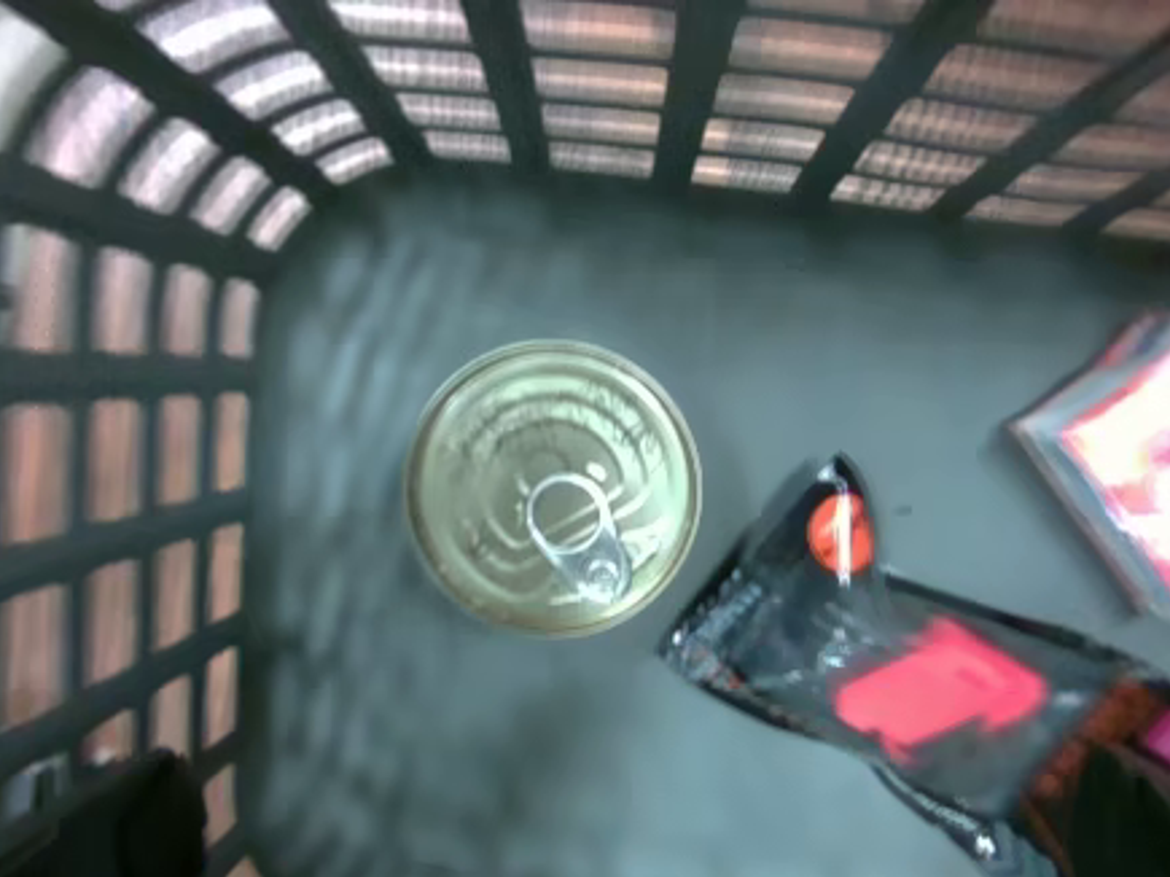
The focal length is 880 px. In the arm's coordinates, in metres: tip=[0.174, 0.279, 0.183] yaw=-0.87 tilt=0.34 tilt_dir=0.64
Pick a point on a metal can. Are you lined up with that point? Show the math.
Metal can: at (552, 466)
Where the gripper would land: (619, 558)
Gap right in the picture ~ -0.017 m
Gap up in the picture ~ 0.023 m
Picture right, in the arm's axes = (cos(yaw), sin(yaw)) = (cos(-0.87), sin(-0.87)) = (0.645, -0.764)
Picture up, in the arm's axes = (-sin(yaw), cos(yaw)) = (0.764, 0.645)
Move = gap right * picture right + gap up * picture up = -0.017 * (0.645, -0.764) + 0.023 * (0.764, 0.645) = (0.007, 0.028) m
Goal = tip + move = (0.174, 0.279) + (0.007, 0.028) = (0.181, 0.307) m
Length of the move = sqrt(0.007**2 + 0.028**2) = 0.029 m
Lined up (within 0.02 m)? 0.029 >= 0.02, so no
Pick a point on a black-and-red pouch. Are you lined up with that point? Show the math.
Black-and-red pouch: at (969, 695)
Where the gripper would land: (619, 558)
Gap right in the picture ~ 0.099 m
Gap up in the picture ~ -0.041 m
Picture right, in the arm's axes = (cos(yaw), sin(yaw)) = (cos(-0.87), sin(-0.87)) = (0.645, -0.764)
Picture up, in the arm's axes = (-sin(yaw), cos(yaw)) = (0.764, 0.645)
Move = gap right * picture right + gap up * picture up = 0.099 * (0.645, -0.764) + (-0.041) * (0.764, 0.645) = (0.033, -0.102) m
Goal = tip + move = (0.174, 0.279) + (0.033, -0.102) = (0.207, 0.177) m
Length of the move = sqrt(0.033**2 + (-0.102)**2) = 0.107 m
Lined up (within 0.02 m)? 0.107 >= 0.02, so no
